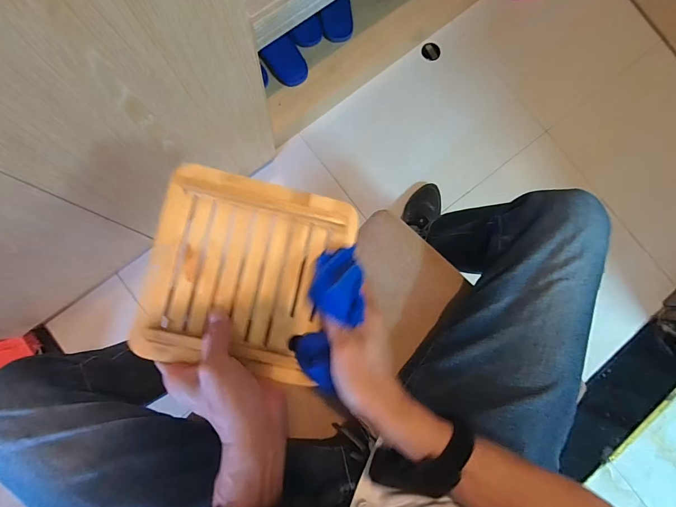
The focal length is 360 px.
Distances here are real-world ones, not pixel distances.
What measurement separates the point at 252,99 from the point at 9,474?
0.615 meters

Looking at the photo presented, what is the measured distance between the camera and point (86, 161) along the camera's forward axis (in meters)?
0.505

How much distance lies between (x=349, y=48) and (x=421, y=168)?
0.381 metres

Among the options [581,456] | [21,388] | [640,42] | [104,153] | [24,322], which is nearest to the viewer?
[21,388]

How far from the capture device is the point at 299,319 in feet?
1.169

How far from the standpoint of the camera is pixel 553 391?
1.328 feet

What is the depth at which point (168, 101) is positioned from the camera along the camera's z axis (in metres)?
0.514

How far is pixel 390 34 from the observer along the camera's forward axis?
104.0 centimetres

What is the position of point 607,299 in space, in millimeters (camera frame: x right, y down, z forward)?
(815, 140, 1087)

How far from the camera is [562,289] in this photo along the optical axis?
0.431 m

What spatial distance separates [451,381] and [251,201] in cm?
31.3

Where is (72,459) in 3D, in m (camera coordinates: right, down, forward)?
(-0.284, 0.220, 0.384)

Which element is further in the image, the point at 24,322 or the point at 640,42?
the point at 640,42

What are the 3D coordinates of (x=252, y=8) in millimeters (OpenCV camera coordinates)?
(-130, -373, 545)

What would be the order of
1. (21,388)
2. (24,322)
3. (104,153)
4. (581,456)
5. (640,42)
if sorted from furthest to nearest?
(640,42)
(581,456)
(24,322)
(104,153)
(21,388)

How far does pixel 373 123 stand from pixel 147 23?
71.4 cm

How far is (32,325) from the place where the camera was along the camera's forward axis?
0.809 metres

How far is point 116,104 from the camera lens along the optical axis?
1.496 ft

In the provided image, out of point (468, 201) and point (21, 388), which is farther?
point (468, 201)

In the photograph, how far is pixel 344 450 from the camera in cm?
42.8

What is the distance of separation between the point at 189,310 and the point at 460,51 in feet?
3.706

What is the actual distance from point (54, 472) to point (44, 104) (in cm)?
39.4

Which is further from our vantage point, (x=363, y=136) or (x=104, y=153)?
(x=363, y=136)
